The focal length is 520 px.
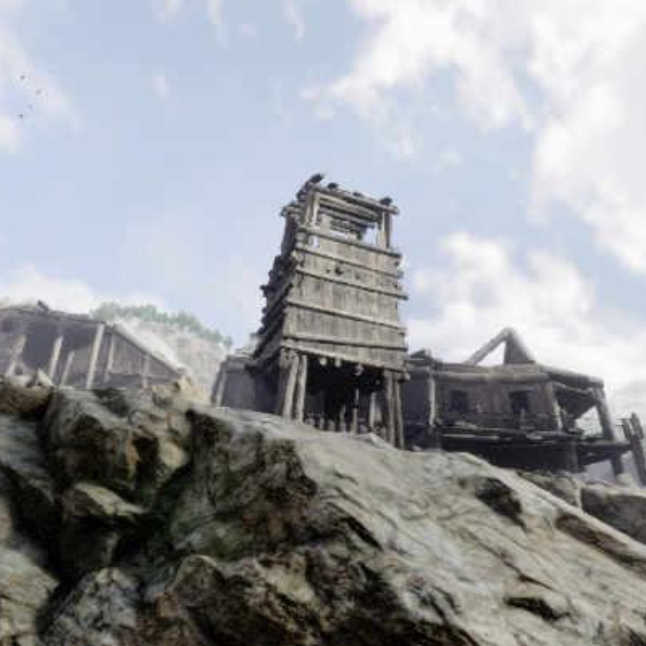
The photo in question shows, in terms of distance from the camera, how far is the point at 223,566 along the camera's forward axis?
3.95 metres

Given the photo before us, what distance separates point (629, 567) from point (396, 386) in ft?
28.6

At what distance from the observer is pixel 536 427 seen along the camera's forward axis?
21.7 meters

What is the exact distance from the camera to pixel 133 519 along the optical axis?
15.3 feet

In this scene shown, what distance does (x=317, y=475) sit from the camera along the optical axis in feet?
14.3

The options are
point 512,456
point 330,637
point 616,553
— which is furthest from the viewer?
point 512,456

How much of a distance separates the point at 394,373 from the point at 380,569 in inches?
440

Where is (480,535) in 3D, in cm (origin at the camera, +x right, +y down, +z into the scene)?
(160, 219, 549)

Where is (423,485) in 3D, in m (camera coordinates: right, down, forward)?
(1.16, 1.90, 6.17)

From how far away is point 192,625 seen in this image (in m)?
3.70

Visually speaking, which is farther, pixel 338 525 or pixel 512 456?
pixel 512 456

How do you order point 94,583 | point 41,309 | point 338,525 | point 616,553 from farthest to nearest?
point 41,309, point 616,553, point 94,583, point 338,525

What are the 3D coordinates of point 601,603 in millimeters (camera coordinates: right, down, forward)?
(2768, 2810, 5426)

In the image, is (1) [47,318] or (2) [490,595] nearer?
(2) [490,595]

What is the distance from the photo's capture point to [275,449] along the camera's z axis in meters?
4.65

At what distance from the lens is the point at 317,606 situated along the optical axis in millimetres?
3584

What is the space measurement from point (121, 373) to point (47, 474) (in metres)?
28.2

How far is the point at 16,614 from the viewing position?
406 cm

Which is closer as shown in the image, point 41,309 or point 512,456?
point 512,456

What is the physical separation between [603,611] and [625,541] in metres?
1.55

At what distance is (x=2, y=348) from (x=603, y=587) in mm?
32505

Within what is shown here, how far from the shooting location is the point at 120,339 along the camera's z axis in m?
32.6

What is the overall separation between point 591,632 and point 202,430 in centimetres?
415
